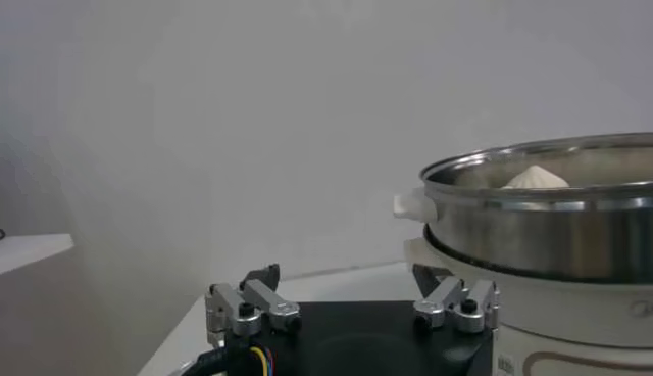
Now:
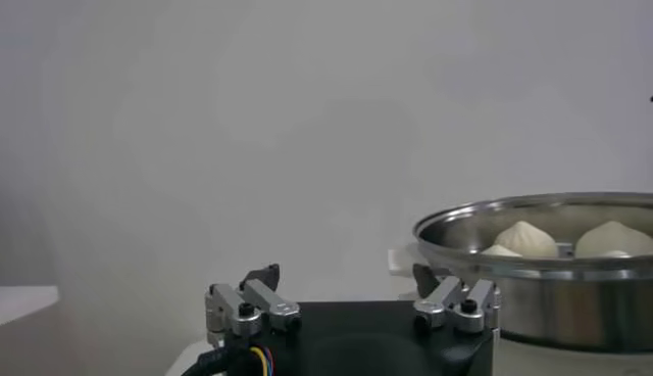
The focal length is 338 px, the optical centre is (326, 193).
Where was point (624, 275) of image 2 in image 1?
[639, 203]
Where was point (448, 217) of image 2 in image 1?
[457, 163]
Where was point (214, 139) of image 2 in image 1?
[219, 92]
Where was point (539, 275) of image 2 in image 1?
[549, 207]
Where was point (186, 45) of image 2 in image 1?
out of view
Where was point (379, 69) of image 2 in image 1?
[388, 14]
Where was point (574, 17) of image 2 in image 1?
out of view
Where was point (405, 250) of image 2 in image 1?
[412, 196]
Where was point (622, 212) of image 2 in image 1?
[645, 153]
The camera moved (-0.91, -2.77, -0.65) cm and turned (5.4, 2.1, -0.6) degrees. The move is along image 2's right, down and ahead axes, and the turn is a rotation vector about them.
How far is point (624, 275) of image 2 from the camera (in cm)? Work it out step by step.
Same point in image 1: (639, 203)
Lens distortion: small
Corrected for the turn = (639, 203) rotated by (-5.4, -2.1, 0.6) degrees = (619, 237)
Parallax in y = 237 − 275 = -38 px
Pixels from centre = 237 − 193 = 44 px
Depth = (focal length × move down − pixels from centre × move ahead) / parallax = (338 × (-2.77) − 44 × (-0.65)) / (-38) = (-936.26 − (-28.6)) / (-38) = -907.66 / (-38) = 23.9 cm
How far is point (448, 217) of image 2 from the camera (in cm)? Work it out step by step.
Same point in image 1: (457, 163)
Lens distortion: small
Corrected for the turn = (457, 163) rotated by (-5.4, -2.1, 0.6) degrees = (443, 196)
Parallax in y = 196 − 217 = -21 px
Pixels from centre = 196 − 193 = 3 px
Depth = (focal length × move down − pixels from centre × move ahead) / parallax = (338 × (-2.77) − 3 × (-0.65)) / (-21) = (-936.26 − (-1.95)) / (-21) = -934.31 / (-21) = 44.5 cm
